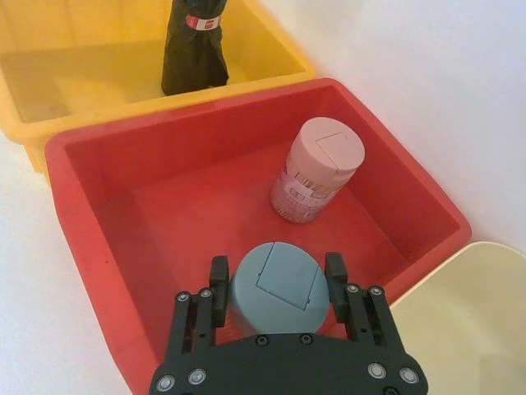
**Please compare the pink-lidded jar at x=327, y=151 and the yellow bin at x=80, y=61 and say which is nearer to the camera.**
The pink-lidded jar

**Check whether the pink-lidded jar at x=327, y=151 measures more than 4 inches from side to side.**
No

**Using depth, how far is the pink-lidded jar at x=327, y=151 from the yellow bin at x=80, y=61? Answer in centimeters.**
25.7 centimeters

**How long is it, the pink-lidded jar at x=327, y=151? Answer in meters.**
0.088 meters

